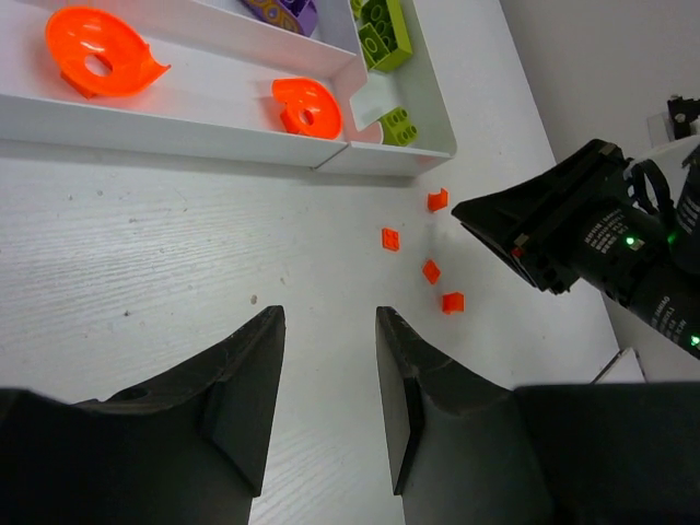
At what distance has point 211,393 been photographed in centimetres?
7.5

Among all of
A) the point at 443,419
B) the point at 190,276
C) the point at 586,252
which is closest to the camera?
the point at 443,419

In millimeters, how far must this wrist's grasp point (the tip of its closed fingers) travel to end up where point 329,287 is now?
147

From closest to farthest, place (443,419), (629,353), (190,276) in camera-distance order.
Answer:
1. (443,419)
2. (190,276)
3. (629,353)

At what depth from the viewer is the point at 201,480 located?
2.65 inches

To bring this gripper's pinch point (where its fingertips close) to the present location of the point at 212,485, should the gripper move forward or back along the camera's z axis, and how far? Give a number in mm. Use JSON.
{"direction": "back", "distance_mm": 77}

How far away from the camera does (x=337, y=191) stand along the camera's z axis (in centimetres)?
32.4

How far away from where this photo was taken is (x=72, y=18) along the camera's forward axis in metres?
0.204

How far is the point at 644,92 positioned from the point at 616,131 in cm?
5.9

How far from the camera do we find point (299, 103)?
0.961ft

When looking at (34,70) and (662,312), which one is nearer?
(34,70)

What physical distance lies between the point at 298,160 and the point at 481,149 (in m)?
0.289

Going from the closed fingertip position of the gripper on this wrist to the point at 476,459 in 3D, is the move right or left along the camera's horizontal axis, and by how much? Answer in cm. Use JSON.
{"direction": "right", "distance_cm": 2.0}

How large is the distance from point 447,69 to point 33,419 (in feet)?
1.754

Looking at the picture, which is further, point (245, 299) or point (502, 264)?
point (502, 264)

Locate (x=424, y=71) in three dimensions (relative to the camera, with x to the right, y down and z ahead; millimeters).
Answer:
(66, -178, 384)

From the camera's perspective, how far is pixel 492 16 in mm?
634

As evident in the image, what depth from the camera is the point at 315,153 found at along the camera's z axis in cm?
28.4

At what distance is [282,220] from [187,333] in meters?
0.097

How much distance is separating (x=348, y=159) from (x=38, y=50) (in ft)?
0.591

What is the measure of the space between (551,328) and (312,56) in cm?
39.6

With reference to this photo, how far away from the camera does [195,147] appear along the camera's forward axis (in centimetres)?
23.9

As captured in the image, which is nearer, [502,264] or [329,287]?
[329,287]

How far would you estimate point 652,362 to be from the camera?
0.647 metres

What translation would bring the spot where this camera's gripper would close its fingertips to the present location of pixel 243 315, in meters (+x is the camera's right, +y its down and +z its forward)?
(-0.057, 0.011, 0.099)

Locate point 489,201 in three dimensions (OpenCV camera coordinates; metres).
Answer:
(0.110, -0.053, 0.342)

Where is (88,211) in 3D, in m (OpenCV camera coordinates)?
(-0.129, -0.028, 0.207)
